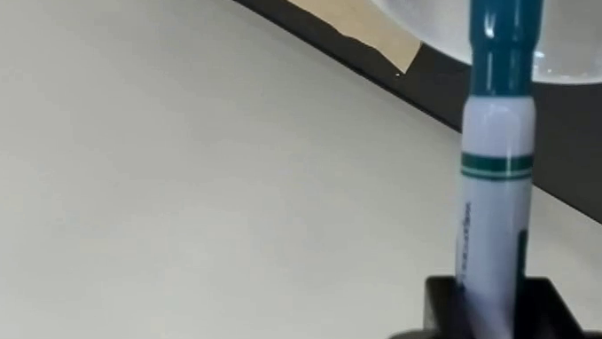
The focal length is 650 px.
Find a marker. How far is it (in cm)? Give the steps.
Pixel: (499, 269)
Opposite edges: (461, 161), (532, 166)
Size in the image = √((532 - 461)² + (166 - 161)²) = 71 px
Real size ≈ 1.6 cm
Distance from the camera = focal length · real size / size in the image = 650 · 1.6 / 71 = 14.6 cm
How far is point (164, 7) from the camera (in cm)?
48.5
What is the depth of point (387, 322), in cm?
56.7
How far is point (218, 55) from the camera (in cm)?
50.7
